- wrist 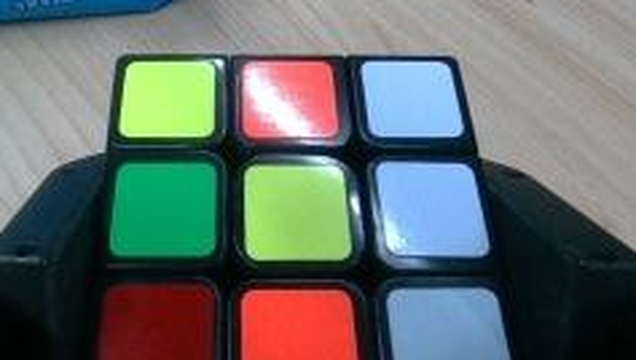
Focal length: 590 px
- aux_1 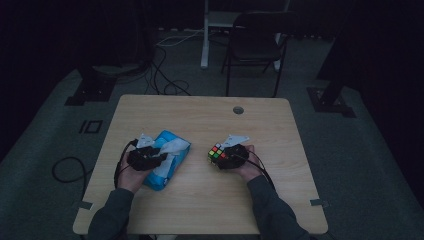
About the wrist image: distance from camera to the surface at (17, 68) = 17.6 cm.
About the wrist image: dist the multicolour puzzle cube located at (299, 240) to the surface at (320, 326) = 1.1 cm.
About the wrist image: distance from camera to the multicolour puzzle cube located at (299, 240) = 7.4 cm.
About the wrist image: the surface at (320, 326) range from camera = 7.0 cm.
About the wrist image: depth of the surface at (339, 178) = 7.8 cm.
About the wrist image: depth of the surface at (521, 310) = 7.6 cm.
